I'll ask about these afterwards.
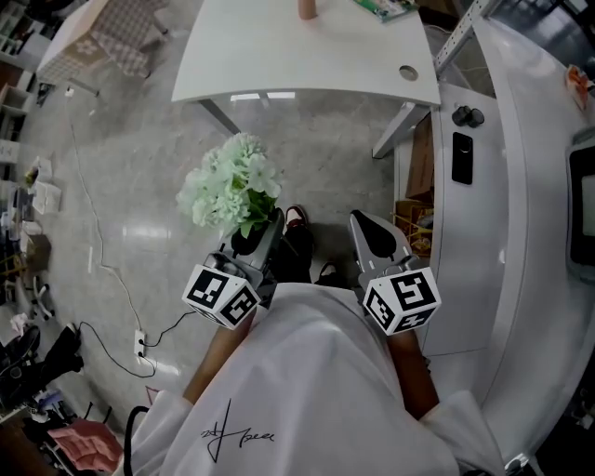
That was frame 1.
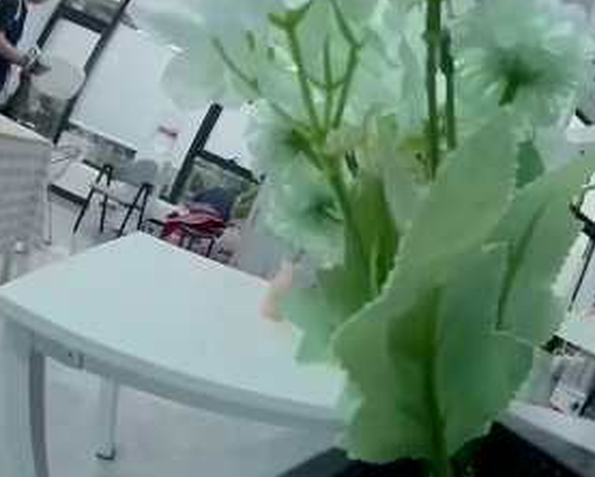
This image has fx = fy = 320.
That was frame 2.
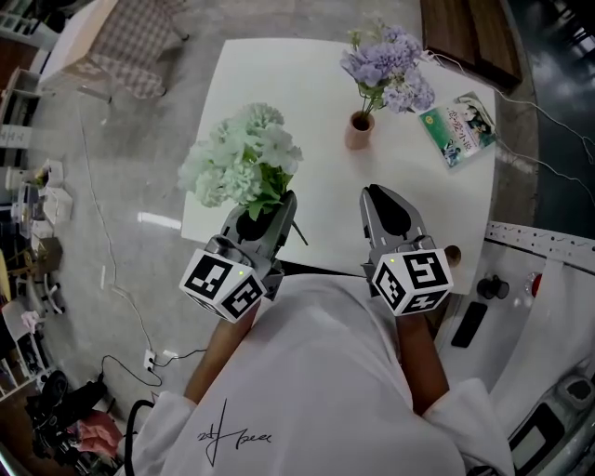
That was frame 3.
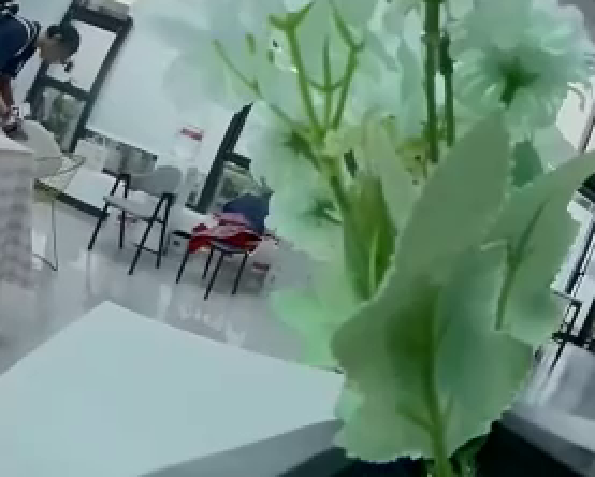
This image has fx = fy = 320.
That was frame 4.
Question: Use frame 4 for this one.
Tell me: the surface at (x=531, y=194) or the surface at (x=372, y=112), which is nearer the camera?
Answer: the surface at (x=531, y=194)

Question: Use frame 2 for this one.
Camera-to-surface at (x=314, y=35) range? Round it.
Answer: around 8 cm

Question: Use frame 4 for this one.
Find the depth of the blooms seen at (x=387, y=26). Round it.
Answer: around 7 cm

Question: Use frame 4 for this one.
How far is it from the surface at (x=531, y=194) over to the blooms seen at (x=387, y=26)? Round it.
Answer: around 6 cm

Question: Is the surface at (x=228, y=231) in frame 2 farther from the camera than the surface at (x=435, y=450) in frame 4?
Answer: yes

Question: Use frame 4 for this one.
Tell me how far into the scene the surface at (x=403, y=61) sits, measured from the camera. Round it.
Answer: around 7 cm

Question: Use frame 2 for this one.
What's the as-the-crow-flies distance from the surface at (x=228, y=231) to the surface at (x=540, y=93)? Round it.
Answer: around 343 cm

